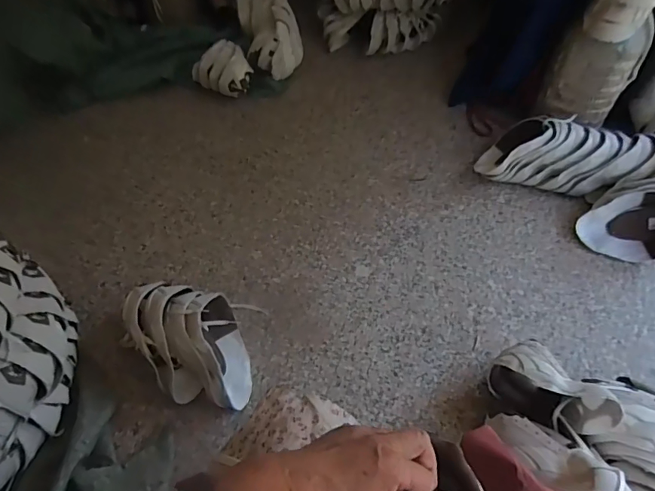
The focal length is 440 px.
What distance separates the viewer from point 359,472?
1.039 feet

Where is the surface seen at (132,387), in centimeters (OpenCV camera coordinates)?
(-38.9, 28.3, 84.5)

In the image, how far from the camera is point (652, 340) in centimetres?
94.1

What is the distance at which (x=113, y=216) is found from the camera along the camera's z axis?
112.1cm

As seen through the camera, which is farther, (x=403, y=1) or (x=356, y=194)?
(x=403, y=1)

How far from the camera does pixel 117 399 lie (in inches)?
32.29

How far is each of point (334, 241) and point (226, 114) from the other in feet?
2.054

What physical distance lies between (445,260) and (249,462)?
82.4cm

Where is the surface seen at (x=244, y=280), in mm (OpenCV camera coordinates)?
(-195, 82, 1013)

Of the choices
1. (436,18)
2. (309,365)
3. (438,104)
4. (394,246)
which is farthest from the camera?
(436,18)

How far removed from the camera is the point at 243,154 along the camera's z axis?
50.75 inches

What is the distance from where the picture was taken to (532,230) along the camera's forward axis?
44.01 inches

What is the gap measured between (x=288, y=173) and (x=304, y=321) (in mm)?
469

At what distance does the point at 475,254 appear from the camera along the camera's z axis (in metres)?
1.068

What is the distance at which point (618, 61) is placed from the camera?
3.643 feet

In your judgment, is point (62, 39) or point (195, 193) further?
point (62, 39)

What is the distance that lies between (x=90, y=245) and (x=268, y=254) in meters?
0.457

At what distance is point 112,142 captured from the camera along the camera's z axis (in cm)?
132.2

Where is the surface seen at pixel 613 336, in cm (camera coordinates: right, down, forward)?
(58.0, 18.5, 94.9)

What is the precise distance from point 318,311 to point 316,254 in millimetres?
157

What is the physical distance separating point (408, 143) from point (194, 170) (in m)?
0.632

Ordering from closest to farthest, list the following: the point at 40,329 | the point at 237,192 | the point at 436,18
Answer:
the point at 40,329
the point at 237,192
the point at 436,18

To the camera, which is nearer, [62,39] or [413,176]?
[413,176]
